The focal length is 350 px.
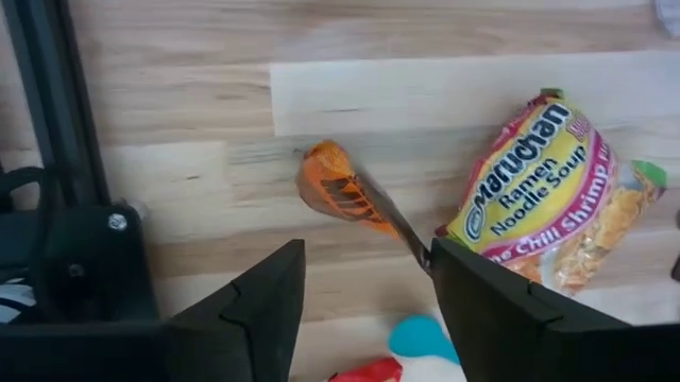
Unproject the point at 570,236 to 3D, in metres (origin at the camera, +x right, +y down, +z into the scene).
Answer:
(0.138, 0.025, 0.206)

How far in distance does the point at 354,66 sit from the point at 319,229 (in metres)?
0.107

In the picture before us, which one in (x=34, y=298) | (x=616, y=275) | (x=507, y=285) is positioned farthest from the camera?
(x=616, y=275)

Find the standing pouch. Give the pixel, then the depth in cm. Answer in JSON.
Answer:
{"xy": [338, 191], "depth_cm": 18.5}

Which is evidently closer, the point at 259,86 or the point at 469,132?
the point at 259,86

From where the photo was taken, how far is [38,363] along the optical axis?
35mm

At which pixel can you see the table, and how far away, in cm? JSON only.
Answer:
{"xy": [446, 97], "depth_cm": 22.3}

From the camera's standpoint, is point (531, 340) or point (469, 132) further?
point (469, 132)

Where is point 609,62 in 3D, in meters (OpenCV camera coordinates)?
(0.183, -0.091, 0.233)

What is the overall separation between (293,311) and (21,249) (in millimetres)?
188

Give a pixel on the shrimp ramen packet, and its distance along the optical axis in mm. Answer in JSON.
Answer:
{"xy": [542, 191], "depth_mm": 198}

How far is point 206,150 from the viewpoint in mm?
212

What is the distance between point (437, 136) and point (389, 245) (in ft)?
0.267

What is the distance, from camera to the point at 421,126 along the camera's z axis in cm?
22.6

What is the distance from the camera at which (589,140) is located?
0.643 feet

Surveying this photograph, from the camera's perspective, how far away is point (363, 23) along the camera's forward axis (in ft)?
0.681

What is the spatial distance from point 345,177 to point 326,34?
0.299ft

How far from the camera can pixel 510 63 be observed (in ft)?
0.735

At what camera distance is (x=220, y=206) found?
8.66 inches

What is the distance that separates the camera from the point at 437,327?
0.823ft
